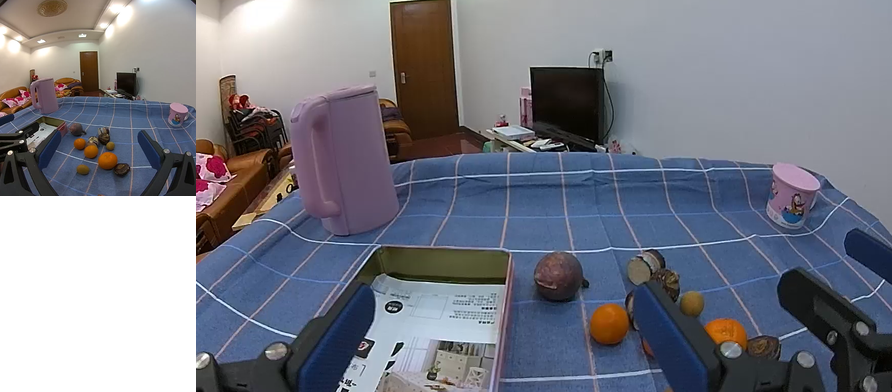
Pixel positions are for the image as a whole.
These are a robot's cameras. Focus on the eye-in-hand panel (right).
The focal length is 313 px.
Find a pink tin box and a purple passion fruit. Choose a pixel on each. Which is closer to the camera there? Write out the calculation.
Pink tin box: at (500, 356), depth: about 19.5 cm
Purple passion fruit: at (558, 276), depth: about 27.9 cm
Depths: 19.5 < 27.9
Answer: pink tin box
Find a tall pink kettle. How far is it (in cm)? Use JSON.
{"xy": [342, 160], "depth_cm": 40.2}
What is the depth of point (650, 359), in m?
0.213
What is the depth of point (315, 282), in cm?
32.5
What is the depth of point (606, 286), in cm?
30.8
